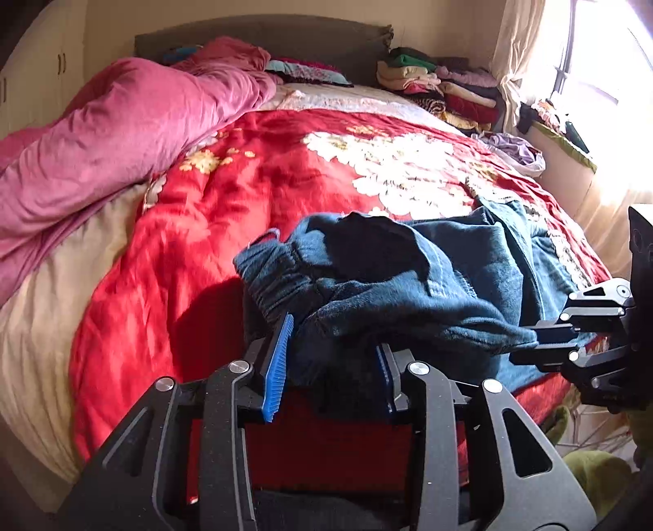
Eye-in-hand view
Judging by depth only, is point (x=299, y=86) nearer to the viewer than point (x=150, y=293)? No.
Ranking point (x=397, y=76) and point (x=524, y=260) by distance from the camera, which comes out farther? Point (x=397, y=76).
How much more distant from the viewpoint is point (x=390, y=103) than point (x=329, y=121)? 49.0 cm.
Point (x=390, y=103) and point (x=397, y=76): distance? 70.8 cm.
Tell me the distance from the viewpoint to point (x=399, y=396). 6.7 cm.
